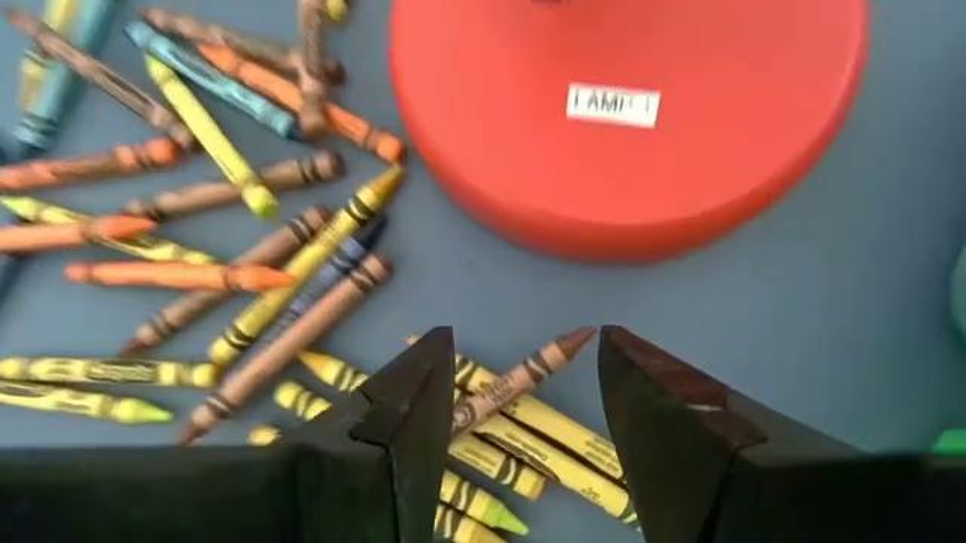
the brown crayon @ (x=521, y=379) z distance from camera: 15 cm
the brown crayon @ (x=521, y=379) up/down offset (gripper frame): down 3 cm
